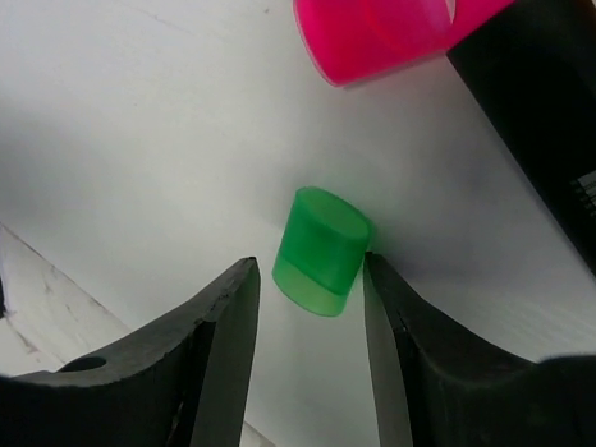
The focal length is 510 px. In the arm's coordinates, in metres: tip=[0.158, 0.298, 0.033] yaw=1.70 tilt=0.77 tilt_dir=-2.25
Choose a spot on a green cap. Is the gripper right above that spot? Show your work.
Green cap: pixel (328, 236)
Going straight down, the gripper lands at: (310, 268)
Error right in the image ≈ 0.007 m
Error up in the image ≈ 0.012 m
Image right, in the arm's axes = (cos(yaw), sin(yaw)) = (cos(1.70), sin(1.70)) = (-0.129, 0.992)
Image up, in the arm's axes = (-sin(yaw), cos(yaw)) = (-0.992, -0.129)
Move = error right * image right + error up * image up = 0.007 * (-0.129, 0.992) + 0.012 * (-0.992, -0.129) = (-0.013, 0.005) m
New position = tip + move = (0.158, 0.298) + (-0.013, 0.005) = (0.145, 0.303) m
Distance to move = sqrt((-0.013)^2 + 0.005^2) = 0.014 m
Lined up (within 0.02 m)? 0.014 < 0.02, so yes
